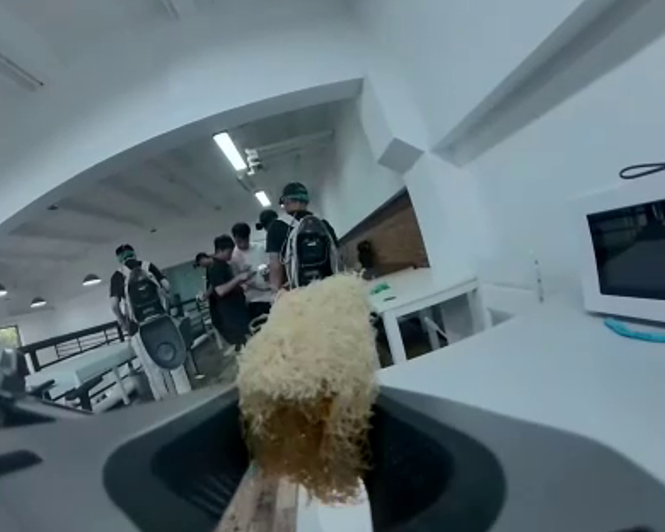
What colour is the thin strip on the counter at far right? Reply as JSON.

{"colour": "blue"}

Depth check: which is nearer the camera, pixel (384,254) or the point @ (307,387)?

The point @ (307,387).

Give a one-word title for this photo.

Fibres

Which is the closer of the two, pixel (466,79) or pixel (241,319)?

Pixel (466,79).

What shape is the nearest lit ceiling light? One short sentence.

It is a long, narrow rectangle.

